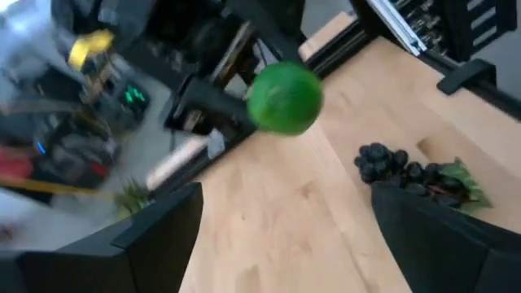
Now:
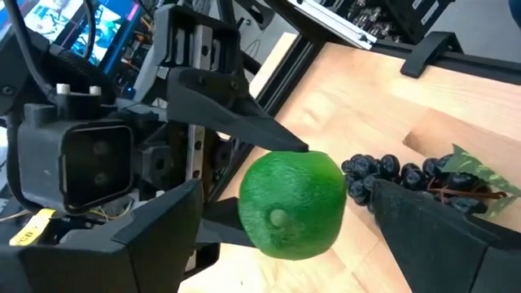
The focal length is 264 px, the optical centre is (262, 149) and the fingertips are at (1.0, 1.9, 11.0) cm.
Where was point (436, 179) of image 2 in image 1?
[432, 178]
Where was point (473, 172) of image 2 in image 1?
[461, 179]
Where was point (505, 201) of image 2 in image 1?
[475, 205]
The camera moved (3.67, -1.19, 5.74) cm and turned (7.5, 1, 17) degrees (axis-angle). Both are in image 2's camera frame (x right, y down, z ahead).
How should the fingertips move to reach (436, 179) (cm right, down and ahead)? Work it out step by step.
Same point in image 1: (432, 178)
Lens distortion: small
Without the rotation = (432, 178) rotated by (-7.5, -1, -17) degrees = (433, 162)
Parallax in y = 162 - 179 = -17 px
Pixels from centre = 162 - 149 = 13 px
Depth = (focal length * move down - pixels from centre * move ahead) / parallax = (264 * (-1.19) - 13 * 5.74) / (-17) = (-314.16 - 74.62) / (-17) = -388.78 / (-17) = 22.9 cm
Right of the camera: about 15.3 cm
Down from the camera: about 2.7 cm
Offset = (right, down, depth) - fingertips = (15.3, 2.7, 22.9) - (1.0, 1.9, 11.0) = (14.3, 0.8, 11.9) cm
Between the fingers? no
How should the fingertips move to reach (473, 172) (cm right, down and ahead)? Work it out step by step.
Same point in image 1: (461, 179)
Lens distortion: small
Without the rotation = (461, 179) rotated by (-7.5, -1, -17) degrees = (461, 154)
Parallax in y = 154 - 172 = -18 px
Pixels from centre = 154 - 149 = 5 px
Depth = (focal length * move down - pixels from centre * move ahead) / parallax = (264 * (-1.19) - 5 * 5.74) / (-18) = (-314.16 - 28.7) / (-18) = -342.86 / (-18) = 19.0 cm
Right of the camera: about 15.4 cm
Down from the camera: about 1.7 cm
Offset = (right, down, depth) - fingertips = (15.4, 1.7, 19.0) - (1.0, 1.9, 11.0) = (14.4, -0.2, 8.0) cm
Between the fingers? no
